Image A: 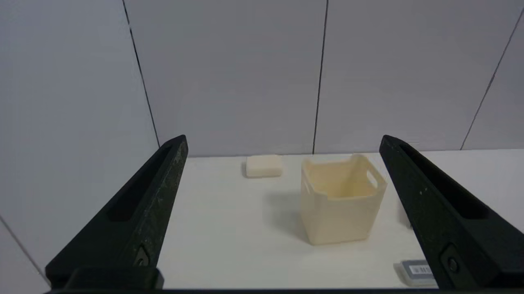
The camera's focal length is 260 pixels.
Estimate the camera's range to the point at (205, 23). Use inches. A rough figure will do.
21
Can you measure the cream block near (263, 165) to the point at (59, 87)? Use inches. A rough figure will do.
16
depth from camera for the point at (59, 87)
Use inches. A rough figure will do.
14
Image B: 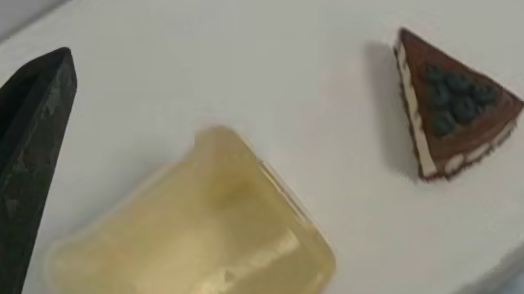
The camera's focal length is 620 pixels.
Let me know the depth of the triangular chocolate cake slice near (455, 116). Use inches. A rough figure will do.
16
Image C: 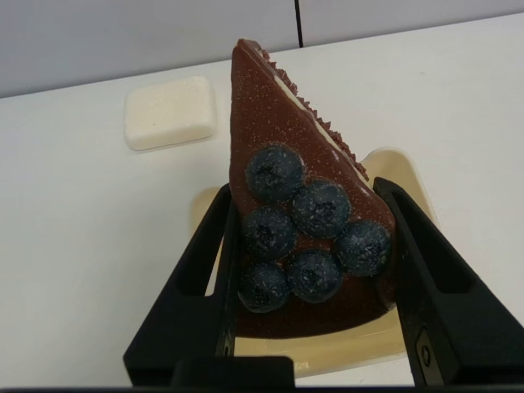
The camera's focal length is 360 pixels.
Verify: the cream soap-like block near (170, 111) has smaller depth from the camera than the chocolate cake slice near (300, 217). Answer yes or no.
No.
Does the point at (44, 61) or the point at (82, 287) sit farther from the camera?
point at (44, 61)
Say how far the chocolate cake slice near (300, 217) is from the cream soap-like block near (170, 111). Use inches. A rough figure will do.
11
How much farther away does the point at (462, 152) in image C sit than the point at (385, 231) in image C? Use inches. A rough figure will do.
8
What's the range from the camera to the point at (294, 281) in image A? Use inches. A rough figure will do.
16
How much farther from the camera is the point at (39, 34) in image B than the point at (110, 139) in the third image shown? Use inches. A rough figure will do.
5
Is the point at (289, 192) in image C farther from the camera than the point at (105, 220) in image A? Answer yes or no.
Yes.
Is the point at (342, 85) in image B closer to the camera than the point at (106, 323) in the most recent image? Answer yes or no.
No.
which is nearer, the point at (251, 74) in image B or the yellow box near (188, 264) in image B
yellow box near (188, 264) in image B
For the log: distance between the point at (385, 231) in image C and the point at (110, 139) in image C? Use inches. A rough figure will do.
14
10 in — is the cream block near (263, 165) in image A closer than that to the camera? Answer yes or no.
No.
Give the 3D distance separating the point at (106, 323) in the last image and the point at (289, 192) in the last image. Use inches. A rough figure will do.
11
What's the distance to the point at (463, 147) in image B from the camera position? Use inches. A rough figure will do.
15
